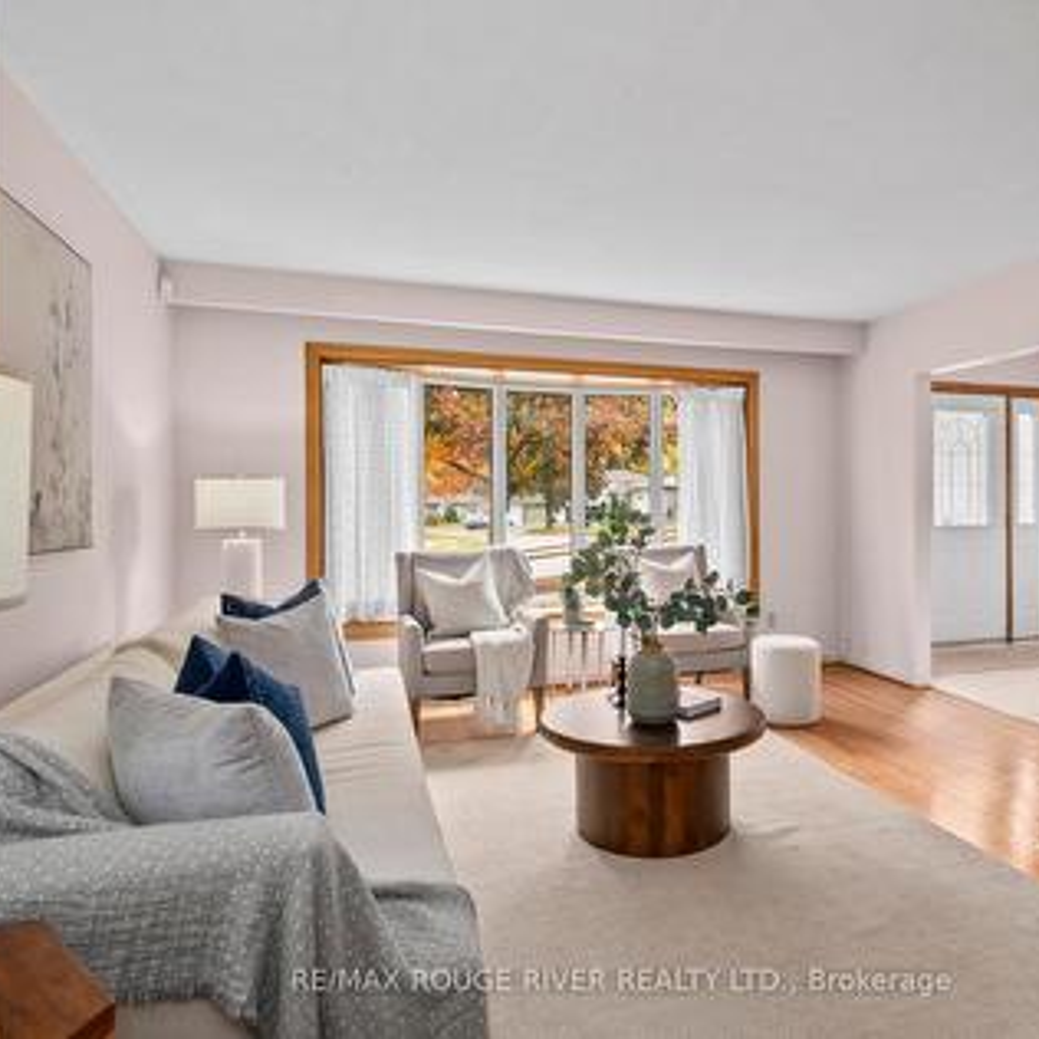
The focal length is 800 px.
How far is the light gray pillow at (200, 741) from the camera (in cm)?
144.9
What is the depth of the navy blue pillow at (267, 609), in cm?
294.3
